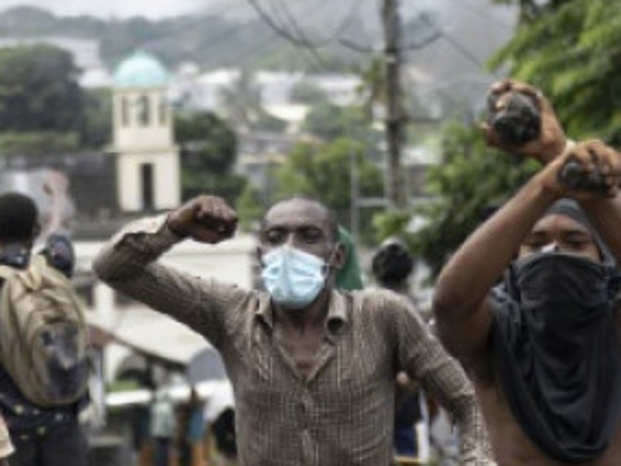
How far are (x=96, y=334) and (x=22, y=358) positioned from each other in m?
36.7

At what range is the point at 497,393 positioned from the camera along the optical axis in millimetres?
5688

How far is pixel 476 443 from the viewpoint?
21.3ft

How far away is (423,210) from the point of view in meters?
35.4

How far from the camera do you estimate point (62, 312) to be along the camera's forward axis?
1049cm

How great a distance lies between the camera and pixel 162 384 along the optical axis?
221 ft

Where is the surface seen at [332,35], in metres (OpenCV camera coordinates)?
(0.37, -3.39, 45.01)

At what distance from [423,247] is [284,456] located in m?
29.2

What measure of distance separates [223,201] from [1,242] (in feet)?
16.2

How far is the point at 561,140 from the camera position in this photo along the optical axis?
205 inches

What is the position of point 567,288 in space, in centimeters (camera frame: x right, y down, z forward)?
(55, 12, 561)

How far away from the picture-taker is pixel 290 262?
20.8ft

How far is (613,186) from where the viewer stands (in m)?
5.18

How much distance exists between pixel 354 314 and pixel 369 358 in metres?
0.13

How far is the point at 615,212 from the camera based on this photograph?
5.35 meters

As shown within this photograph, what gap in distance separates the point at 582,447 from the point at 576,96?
26.3 metres

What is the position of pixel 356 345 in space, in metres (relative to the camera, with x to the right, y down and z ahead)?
(0.11, 0.28, 6.39)

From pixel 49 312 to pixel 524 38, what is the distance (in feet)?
76.8
